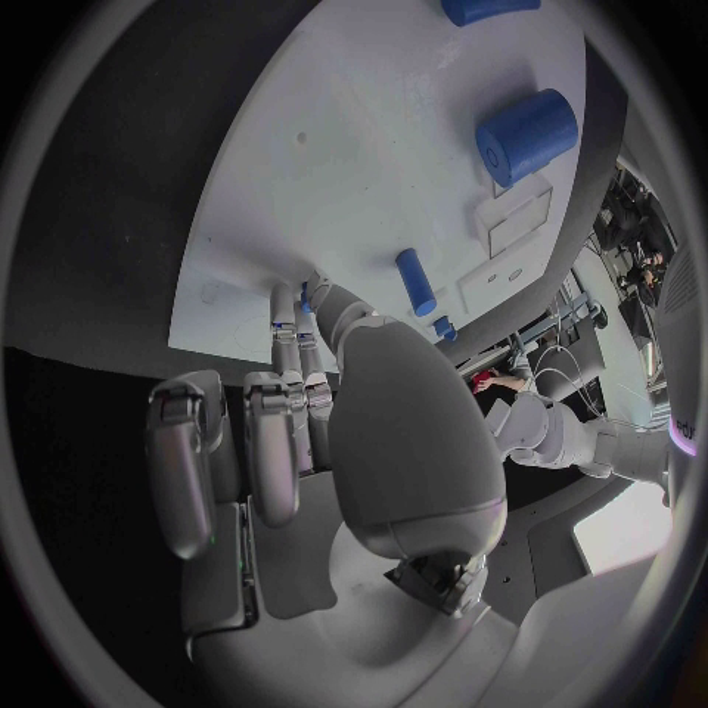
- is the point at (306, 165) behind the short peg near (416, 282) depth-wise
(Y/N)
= N
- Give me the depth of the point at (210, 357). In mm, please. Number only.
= 182
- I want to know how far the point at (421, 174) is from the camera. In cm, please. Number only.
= 9.0
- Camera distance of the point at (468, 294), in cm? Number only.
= 22.0
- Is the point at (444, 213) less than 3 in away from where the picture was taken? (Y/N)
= N
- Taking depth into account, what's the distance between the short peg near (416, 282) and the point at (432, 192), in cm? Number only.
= 4.8
